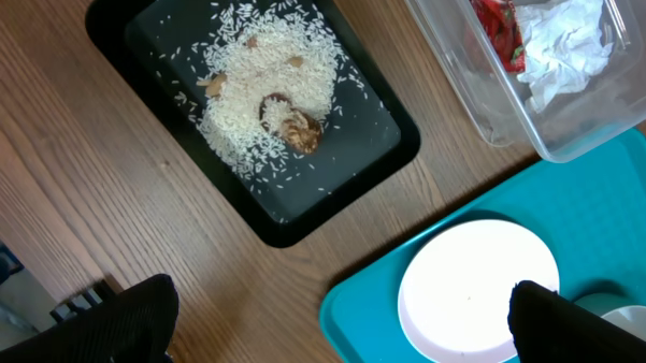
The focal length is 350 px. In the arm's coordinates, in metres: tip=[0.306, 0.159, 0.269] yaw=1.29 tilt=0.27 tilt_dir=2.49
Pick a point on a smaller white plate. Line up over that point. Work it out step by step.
Smaller white plate: pixel (488, 255)
Spot straight below the gripper: (318, 150)
Offset right in the picture ≈ 0.193 m
Offset up in the picture ≈ -0.122 m
Picture right, in the arm's axes = (cos(yaw), sin(yaw)) = (cos(1.29), sin(1.29)) = (0.277, 0.961)
Picture up, in the arm's axes = (-sin(yaw), cos(yaw)) = (-0.961, 0.277)
Move = offset right × picture right + offset up × picture up = 0.193 × (0.277, 0.961) + (-0.122) × (-0.961, 0.277) = (0.171, 0.152) m
New position = tip + move = (0.306, 0.159) + (0.171, 0.152) = (0.477, 0.311) m
Length of the move = √(0.171² + 0.152²) = 0.229 m
Already lined up (within 0.02 m)? 0.229 ≥ 0.02, so no
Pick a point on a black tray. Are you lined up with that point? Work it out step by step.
Black tray: pixel (148, 17)
Spot straight below the gripper: (318, 150)
Offset right in the picture ≈ -0.157 m
Offset up in the picture ≈ 0.125 m
Picture right, in the arm's axes = (cos(yaw), sin(yaw)) = (cos(1.29), sin(1.29)) = (0.277, 0.961)
Picture up, in the arm's axes = (-sin(yaw), cos(yaw)) = (-0.961, 0.277)
Move = offset right × picture right + offset up × picture up = -0.157 × (0.277, 0.961) + 0.125 × (-0.961, 0.277) = (-0.164, -0.116) m
New position = tip + move = (0.306, 0.159) + (-0.164, -0.116) = (0.142, 0.043) m
Length of the move = √((-0.164)² + (-0.116)²) = 0.201 m
Lined up (within 0.02 m)? 0.201 ≥ 0.02, so no
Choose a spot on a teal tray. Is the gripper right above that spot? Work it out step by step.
Teal tray: pixel (593, 203)
Spot straight below the gripper: (318, 150)
Offset right in the picture ≈ 0.316 m
Offset up in the picture ≈ -0.063 m
Picture right, in the arm's axes = (cos(yaw), sin(yaw)) = (cos(1.29), sin(1.29)) = (0.277, 0.961)
Picture up, in the arm's axes = (-sin(yaw), cos(yaw)) = (-0.961, 0.277)
Move = offset right × picture right + offset up × picture up = 0.316 × (0.277, 0.961) + (-0.063) × (-0.961, 0.277) = (0.148, 0.286) m
New position = tip + move = (0.306, 0.159) + (0.148, 0.286) = (0.454, 0.445) m
Length of the move = √(0.148² + 0.286²) = 0.322 m
Lined up (within 0.02 m)? 0.322 ≥ 0.02, so no
